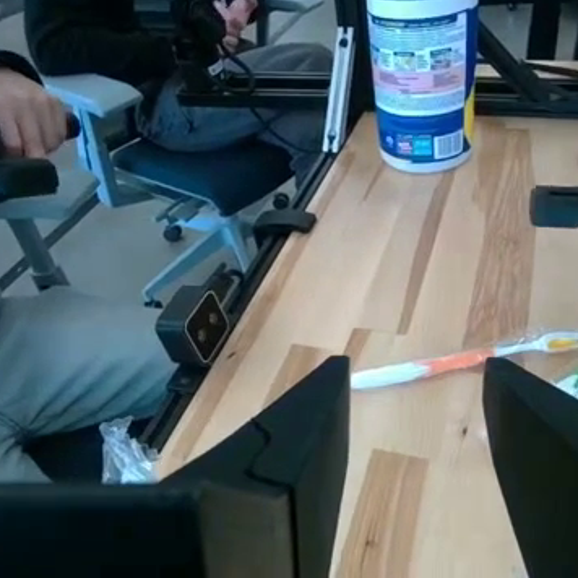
- Can you tell me the distance from the gripper's fingers to the toothbrush near (552,343)?
- 31.1 cm
